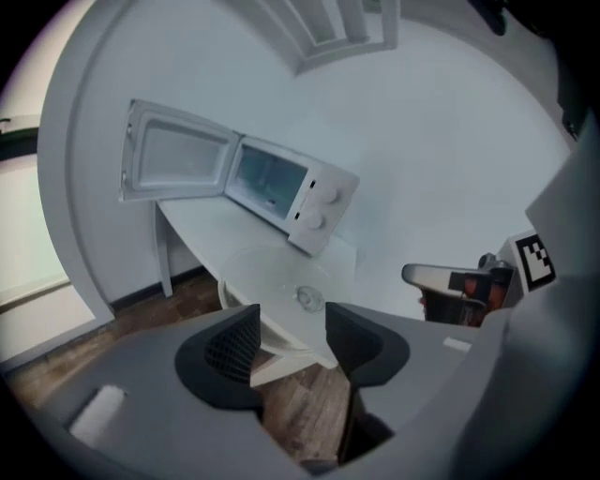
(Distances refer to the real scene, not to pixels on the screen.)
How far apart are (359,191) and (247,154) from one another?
515mm

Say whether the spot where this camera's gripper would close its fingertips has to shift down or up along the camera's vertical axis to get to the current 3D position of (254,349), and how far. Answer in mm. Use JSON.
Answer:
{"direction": "down", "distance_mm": 26}

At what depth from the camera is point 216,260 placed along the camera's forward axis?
24.4 cm

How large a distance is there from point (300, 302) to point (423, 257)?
26.50 inches

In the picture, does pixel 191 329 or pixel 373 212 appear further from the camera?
pixel 373 212

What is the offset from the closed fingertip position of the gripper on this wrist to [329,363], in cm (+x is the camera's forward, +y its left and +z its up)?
(6.1, -3.9, -13.7)

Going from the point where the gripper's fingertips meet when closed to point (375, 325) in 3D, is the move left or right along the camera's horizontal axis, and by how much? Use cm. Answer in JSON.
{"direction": "right", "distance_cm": 2.8}

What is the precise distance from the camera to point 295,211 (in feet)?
1.35

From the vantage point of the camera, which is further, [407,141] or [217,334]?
[407,141]

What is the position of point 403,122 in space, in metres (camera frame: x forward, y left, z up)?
(0.464, -0.496, 0.551)

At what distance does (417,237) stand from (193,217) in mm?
867

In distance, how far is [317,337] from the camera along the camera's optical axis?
0.664 feet

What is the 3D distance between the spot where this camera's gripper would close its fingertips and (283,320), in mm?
124

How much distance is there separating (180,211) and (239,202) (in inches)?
8.19

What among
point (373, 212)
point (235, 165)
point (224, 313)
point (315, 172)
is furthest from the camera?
point (373, 212)

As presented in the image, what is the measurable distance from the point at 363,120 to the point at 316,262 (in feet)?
2.34

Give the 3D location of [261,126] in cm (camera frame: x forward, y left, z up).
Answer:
(69.9, 22.5, 67.0)

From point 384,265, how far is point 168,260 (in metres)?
1.16

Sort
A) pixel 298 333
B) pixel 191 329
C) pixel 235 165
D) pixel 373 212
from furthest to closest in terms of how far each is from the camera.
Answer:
pixel 373 212 > pixel 235 165 > pixel 298 333 > pixel 191 329

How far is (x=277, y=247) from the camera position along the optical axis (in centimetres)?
37.5

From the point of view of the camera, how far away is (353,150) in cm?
59.2

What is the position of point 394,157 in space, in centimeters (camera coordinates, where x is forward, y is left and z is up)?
(52.6, -43.9, 37.5)

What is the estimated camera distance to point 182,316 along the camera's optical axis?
0.62 meters

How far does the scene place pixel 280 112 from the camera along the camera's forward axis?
687 millimetres

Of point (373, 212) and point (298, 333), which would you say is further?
point (373, 212)

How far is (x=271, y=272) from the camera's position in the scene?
28.4 cm

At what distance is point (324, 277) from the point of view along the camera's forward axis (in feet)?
1.15
